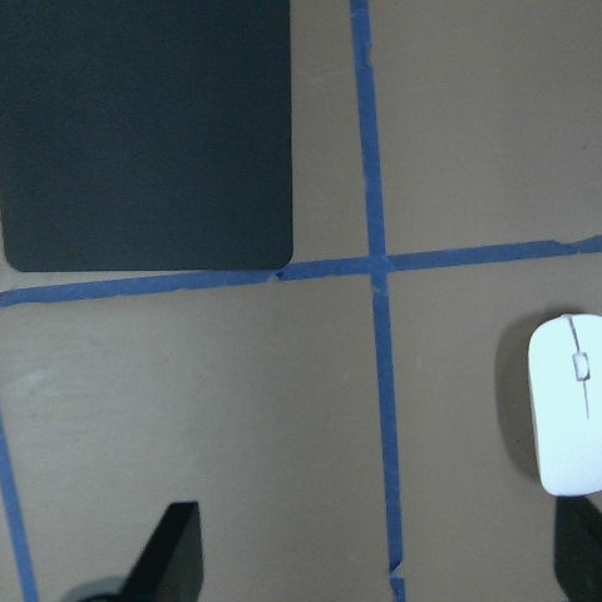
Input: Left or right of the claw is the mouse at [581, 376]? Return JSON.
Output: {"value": "right"}
